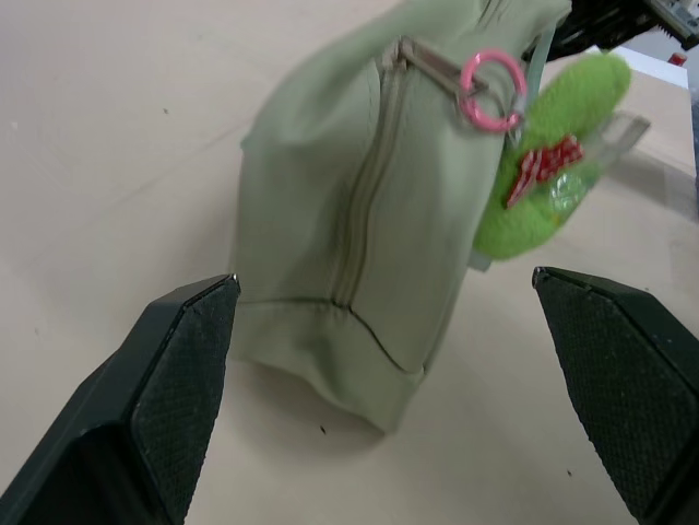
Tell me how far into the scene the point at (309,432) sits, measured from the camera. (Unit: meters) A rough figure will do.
About 0.20 m
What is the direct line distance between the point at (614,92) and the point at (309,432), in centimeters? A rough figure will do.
About 18 cm
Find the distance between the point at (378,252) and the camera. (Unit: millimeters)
About 147 mm
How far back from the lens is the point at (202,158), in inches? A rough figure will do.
About 12 in
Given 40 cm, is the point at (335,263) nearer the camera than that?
Yes
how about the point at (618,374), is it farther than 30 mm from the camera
Yes
